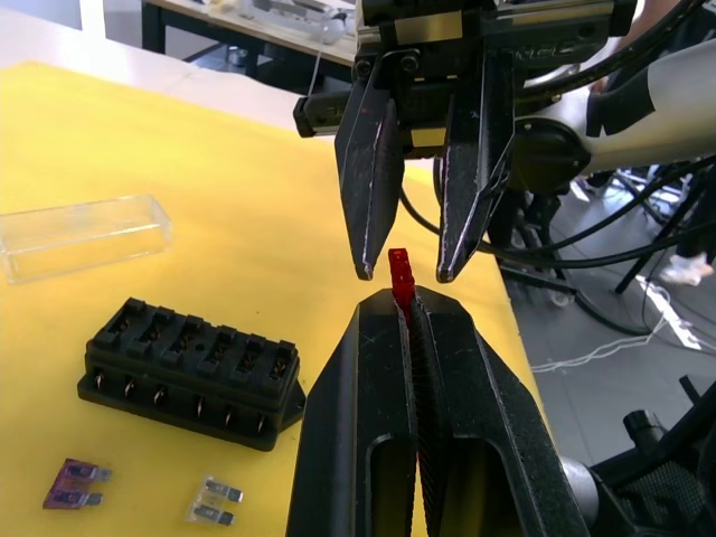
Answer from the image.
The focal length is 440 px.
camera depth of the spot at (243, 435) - 21 centimetres.
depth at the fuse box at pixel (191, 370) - 20 centimetres.
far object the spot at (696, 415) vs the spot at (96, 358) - The spot at (696, 415).
